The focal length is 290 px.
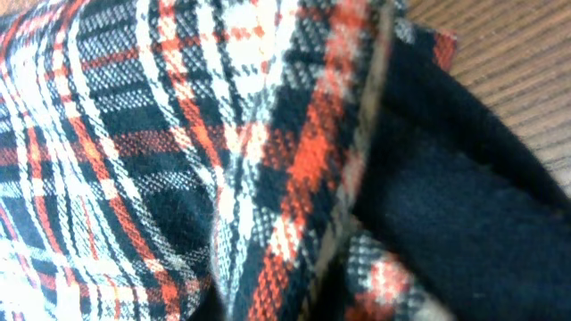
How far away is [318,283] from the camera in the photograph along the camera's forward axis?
0.192ft
